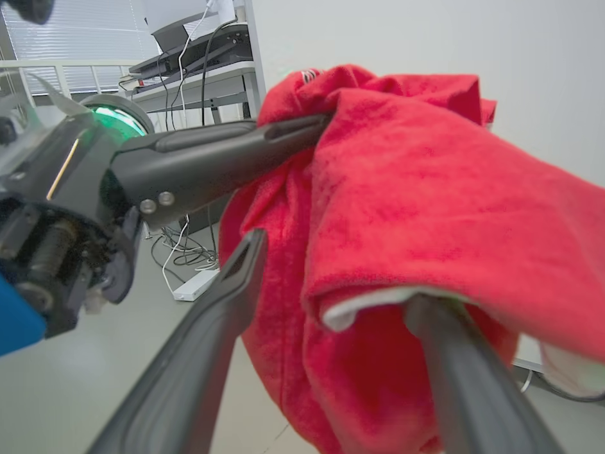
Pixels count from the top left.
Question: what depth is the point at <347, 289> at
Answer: 3.0 inches

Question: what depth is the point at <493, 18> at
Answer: 18.2 inches

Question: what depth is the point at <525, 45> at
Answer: 17.7 inches

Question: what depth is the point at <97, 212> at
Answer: 3.9 inches

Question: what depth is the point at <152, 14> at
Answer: 50.1 inches

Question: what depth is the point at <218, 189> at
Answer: 4.8 inches

